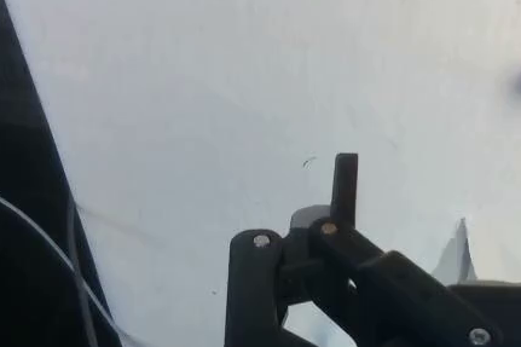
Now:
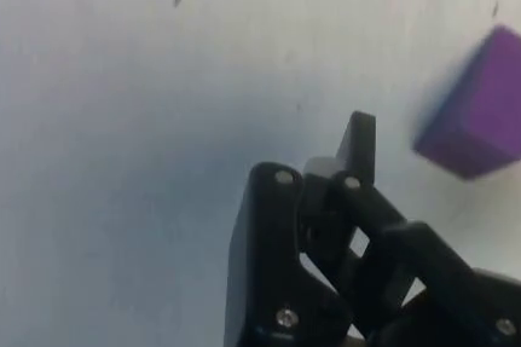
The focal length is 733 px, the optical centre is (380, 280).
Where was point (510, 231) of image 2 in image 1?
[440, 6]
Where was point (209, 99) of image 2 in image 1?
out of view
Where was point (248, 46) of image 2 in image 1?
out of view
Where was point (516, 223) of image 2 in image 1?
[442, 0]
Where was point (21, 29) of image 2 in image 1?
out of view
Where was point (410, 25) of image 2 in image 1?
out of view
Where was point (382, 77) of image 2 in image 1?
out of view
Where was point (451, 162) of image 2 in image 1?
out of view
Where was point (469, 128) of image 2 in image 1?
out of view
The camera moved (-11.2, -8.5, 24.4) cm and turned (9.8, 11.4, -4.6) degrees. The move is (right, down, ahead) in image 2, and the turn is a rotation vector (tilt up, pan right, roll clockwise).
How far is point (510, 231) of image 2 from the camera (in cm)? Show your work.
In image 1: (440, 6)
Lens distortion: small
Corrected for the turn = (440, 6) rotated by (-9.8, -11.4, 4.6) degrees = (310, 141)
Parallax in x = 310 - 510 = -200 px
Pixels from centre = 310 - 380 = -70 px
Depth = (focal length × move right - pixels from centre × move ahead) / parallax = (733 × (-11.2) - (-70) × 24.4) / (-200) = (-8209.6 - (-1708)) / (-200) = -6501.6 / (-200) = 32.5 cm
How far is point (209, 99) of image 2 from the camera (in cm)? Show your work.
In image 1: out of view, so can't triangulate
Estimated depth ≈ 28.2 cm
